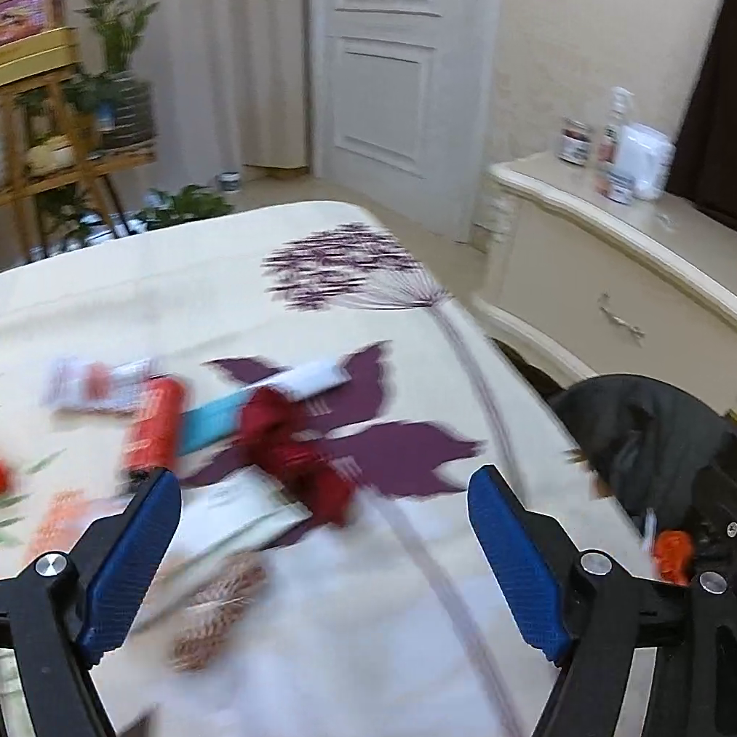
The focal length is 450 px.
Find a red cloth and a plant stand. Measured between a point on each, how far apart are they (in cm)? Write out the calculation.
Red cloth: at (270, 417), depth ≈ 18.6 cm
Plant stand: at (84, 172), depth ≈ 96.7 cm
Difference in the image plane ≈ 78.5 cm
Depth difference = 96.7 - 18.6 = 78.1 cm
Straight-line distance = √(difference in the image plane² + depth difference²) = √(78.5² + 78.1²) = 110.7 cm
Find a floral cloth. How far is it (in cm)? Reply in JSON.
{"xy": [375, 694], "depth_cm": 12.6}
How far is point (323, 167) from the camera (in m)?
2.032
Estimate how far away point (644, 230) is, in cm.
64.4
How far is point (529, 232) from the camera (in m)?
0.845
